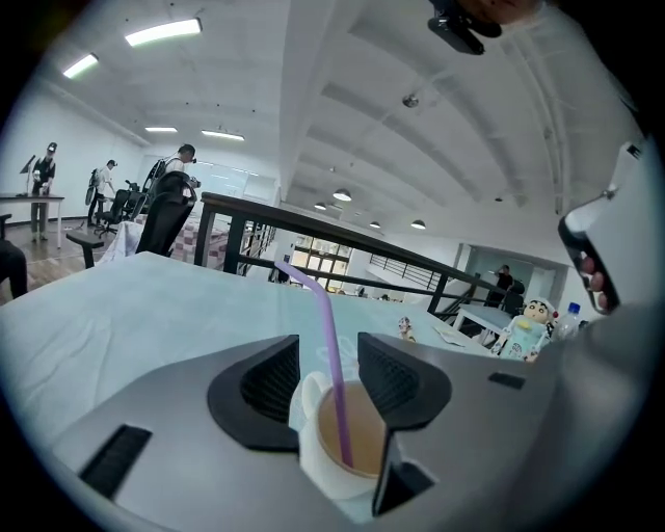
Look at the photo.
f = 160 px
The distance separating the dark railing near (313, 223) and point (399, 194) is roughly 6.06 m.
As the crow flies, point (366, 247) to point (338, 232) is 0.17 m.
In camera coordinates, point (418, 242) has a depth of 6.12 m.
